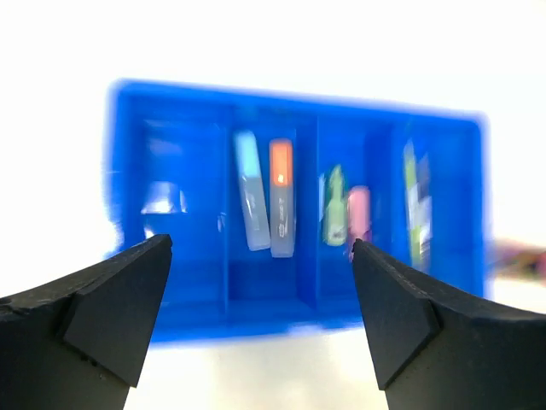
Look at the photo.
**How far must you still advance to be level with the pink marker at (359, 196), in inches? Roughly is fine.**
The pink marker at (359, 196): 6 inches.

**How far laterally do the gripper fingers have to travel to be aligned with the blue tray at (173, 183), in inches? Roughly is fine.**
4 inches left, roughly.

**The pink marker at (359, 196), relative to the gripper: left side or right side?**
I'm going with right.

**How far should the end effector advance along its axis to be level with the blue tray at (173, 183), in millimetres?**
Still 143 millimetres.

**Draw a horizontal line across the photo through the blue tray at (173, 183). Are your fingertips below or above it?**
The fingertips appear below the blue tray at (173, 183) in the photo.

